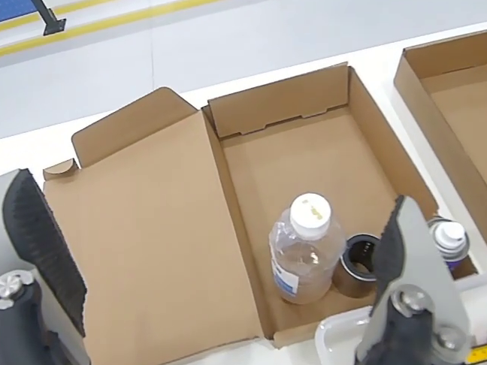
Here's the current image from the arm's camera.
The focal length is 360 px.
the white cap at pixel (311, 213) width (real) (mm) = 31
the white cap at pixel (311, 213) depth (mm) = 271
